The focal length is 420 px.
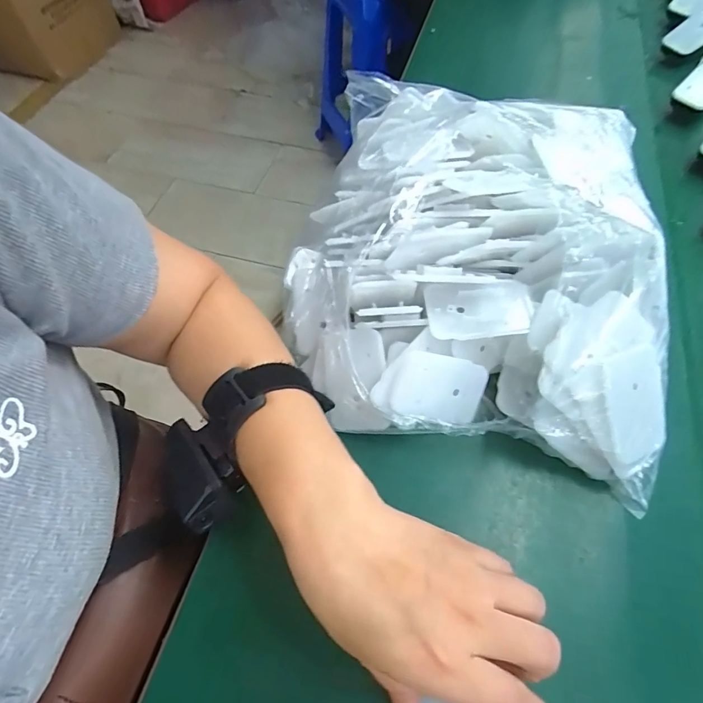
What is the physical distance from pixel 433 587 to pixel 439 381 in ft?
0.414

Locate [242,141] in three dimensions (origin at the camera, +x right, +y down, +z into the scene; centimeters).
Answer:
(-41.8, -80.7, 163.2)

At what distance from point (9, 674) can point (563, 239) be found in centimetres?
34.9

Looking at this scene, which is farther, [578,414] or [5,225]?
[578,414]

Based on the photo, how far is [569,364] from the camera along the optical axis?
0.799 ft

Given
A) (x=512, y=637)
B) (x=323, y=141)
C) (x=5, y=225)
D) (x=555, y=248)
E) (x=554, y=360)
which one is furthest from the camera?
(x=323, y=141)

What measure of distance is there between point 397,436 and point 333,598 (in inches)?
4.73

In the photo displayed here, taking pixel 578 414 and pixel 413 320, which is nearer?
pixel 578 414

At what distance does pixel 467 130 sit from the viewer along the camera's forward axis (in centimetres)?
32.6

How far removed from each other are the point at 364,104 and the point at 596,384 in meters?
0.325

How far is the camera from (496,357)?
0.294 metres

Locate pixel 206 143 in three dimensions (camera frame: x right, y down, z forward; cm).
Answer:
(-56.6, -81.3, 166.2)

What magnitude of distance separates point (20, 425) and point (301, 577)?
139 mm

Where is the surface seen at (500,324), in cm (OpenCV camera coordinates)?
(9.7, -1.8, 27.8)

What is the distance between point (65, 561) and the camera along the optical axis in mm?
184

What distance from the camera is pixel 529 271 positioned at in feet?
0.962

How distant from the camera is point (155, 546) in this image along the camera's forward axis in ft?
0.950

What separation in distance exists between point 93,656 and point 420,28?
4.065ft

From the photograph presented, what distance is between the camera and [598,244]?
0.270 m

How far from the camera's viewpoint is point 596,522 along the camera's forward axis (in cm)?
26.5

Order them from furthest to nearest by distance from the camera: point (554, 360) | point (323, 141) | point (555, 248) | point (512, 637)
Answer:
point (323, 141) → point (555, 248) → point (554, 360) → point (512, 637)

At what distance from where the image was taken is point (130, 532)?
0.289m

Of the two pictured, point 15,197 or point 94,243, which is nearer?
point 15,197
